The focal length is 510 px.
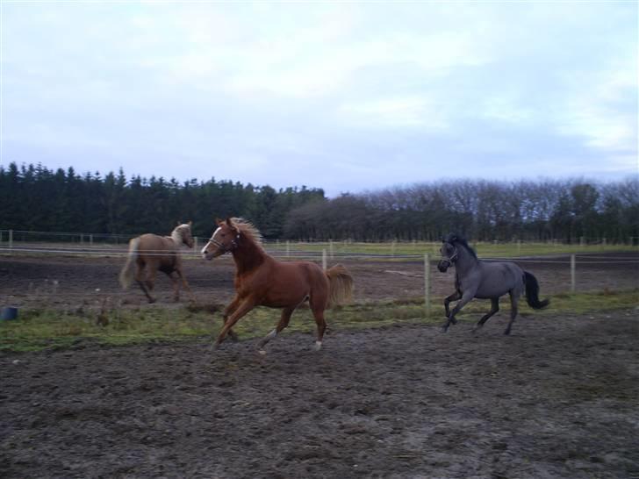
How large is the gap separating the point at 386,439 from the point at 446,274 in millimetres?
16991

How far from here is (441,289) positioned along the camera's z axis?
1586 centimetres

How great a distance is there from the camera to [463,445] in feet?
13.5

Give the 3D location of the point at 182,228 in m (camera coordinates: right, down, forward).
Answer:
(-3.57, -0.28, 13.31)

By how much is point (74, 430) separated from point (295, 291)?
3.56 meters

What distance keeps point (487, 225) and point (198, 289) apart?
4241cm

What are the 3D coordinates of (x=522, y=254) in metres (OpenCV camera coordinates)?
(12.80, 0.97, 32.28)

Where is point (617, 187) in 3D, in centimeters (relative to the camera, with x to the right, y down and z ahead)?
(3278, -574, 5638)

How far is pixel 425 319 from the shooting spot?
10.8 meters

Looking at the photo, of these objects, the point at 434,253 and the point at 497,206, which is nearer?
the point at 434,253

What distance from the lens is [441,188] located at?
5562 centimetres

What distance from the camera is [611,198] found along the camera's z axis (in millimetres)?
53719

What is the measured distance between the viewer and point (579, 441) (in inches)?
167

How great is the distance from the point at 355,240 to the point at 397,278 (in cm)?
2603

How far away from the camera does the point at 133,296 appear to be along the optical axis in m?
12.0

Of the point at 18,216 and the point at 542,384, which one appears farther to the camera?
the point at 18,216

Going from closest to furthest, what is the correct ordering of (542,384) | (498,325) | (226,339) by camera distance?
(542,384), (226,339), (498,325)

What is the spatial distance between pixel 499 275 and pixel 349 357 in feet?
13.3

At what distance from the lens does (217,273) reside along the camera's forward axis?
17156mm

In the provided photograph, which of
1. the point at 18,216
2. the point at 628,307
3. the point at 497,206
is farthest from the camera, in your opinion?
the point at 497,206

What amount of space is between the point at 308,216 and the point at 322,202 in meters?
7.11

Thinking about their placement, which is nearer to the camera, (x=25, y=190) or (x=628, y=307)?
(x=628, y=307)

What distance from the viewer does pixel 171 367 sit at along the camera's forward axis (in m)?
6.07
